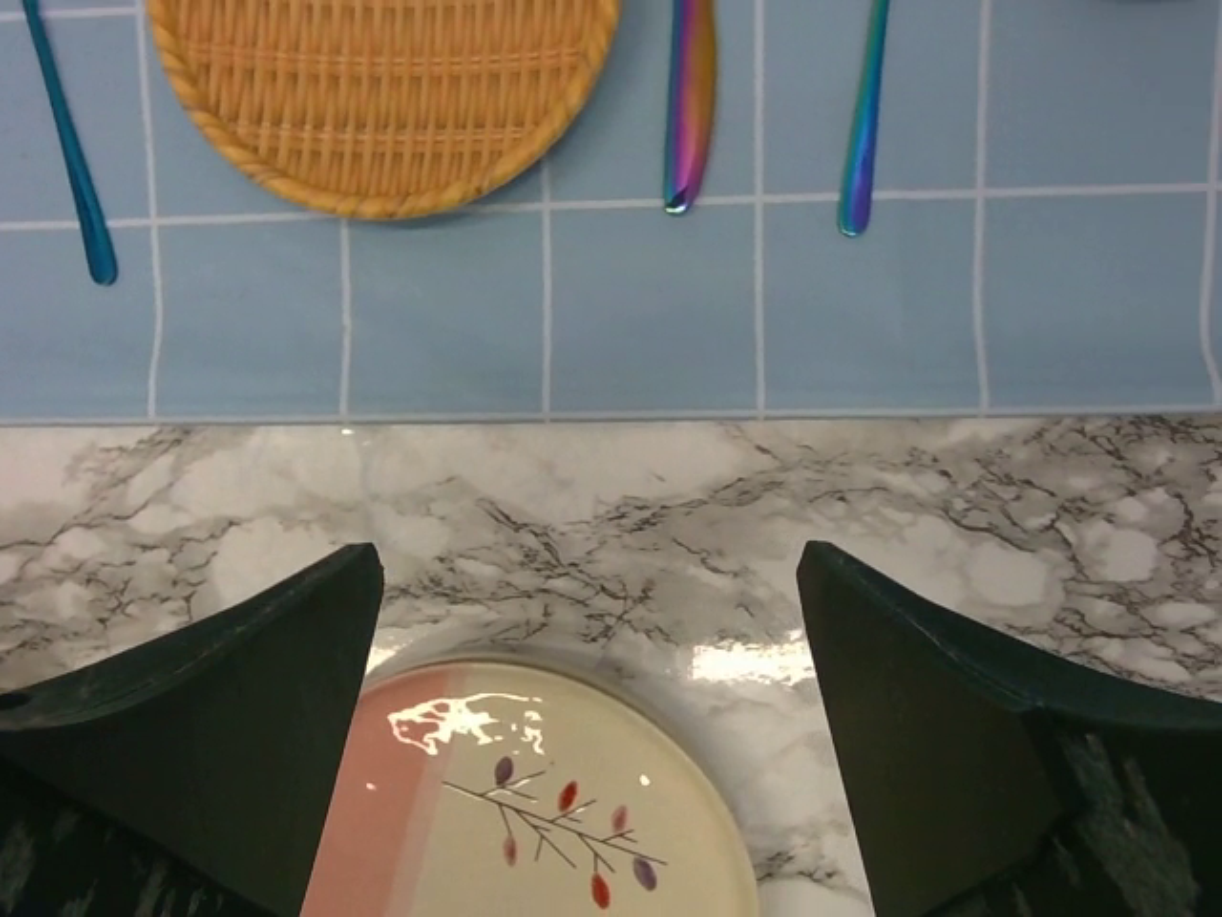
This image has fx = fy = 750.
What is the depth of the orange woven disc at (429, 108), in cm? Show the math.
True span ≈ 14.8 cm
Edge pixels: (186, 108), (579, 108)
Apparent span = 579 - 186 = 393 px
Distance = focal length · true span / apparent span = 750 · 14.8 / 393 = 28.2 cm
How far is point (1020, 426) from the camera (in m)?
0.286
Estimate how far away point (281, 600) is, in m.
0.112
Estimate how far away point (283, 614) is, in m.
0.108
